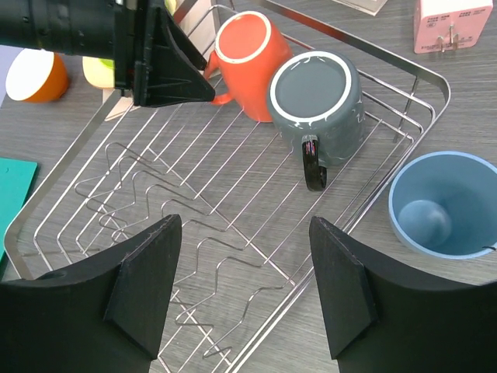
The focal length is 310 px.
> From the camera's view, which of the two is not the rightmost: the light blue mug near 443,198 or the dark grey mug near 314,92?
the dark grey mug
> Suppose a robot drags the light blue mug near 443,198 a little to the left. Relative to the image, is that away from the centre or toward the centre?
toward the centre
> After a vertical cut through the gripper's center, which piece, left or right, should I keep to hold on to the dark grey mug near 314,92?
right
